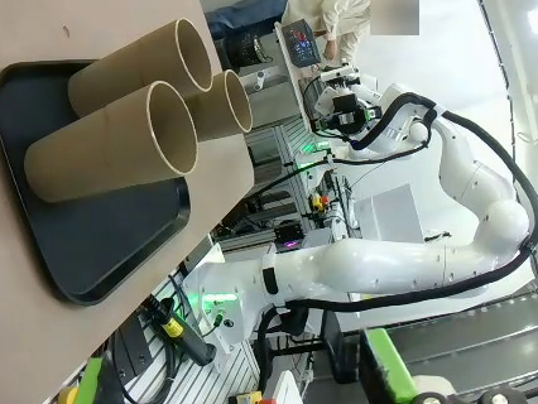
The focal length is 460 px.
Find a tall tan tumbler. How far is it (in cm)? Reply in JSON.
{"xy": [134, 142], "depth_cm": 35.9}
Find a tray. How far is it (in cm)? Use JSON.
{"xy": [92, 240], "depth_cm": 49.0}
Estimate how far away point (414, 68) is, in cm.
304.1
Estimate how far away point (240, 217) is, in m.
2.651
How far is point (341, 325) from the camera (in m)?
3.767
